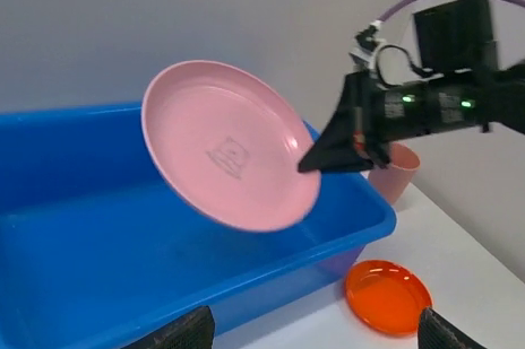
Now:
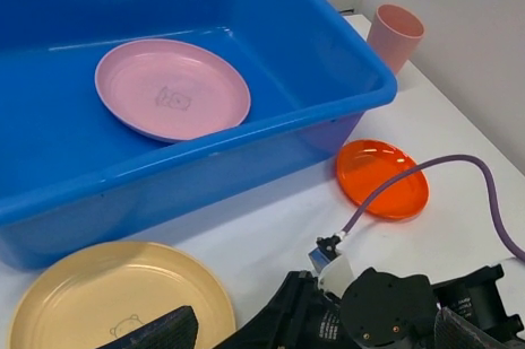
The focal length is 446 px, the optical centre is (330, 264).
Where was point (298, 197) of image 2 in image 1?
[311, 317]
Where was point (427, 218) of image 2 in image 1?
hidden
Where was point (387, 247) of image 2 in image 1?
out of view
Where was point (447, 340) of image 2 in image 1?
on the gripper
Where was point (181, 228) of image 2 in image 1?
out of view
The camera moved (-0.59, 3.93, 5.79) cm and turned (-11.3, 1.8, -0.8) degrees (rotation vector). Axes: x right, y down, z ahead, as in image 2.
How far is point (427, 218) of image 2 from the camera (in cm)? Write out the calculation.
Match in image 1: hidden, so can't triangulate
Depth by eye ≈ 67.5 cm
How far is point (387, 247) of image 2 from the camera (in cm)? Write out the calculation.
Match in image 1: out of view, so can't triangulate
Depth by eye ≈ 61.7 cm
